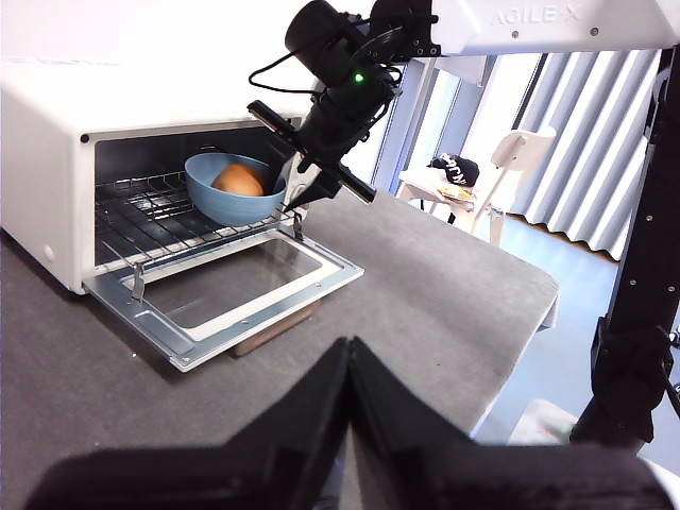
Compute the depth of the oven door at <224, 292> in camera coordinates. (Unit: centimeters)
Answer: approx. 59.5 centimeters
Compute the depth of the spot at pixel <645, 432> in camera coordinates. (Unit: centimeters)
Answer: approx. 45.0 centimeters
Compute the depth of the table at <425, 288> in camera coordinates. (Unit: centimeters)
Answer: approx. 72.9 centimeters
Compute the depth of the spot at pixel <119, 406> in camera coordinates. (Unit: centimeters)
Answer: approx. 42.1 centimeters
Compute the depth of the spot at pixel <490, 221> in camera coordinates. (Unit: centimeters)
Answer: approx. 214.6 centimeters
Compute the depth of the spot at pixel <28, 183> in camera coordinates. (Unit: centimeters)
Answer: approx. 47.7 centimeters
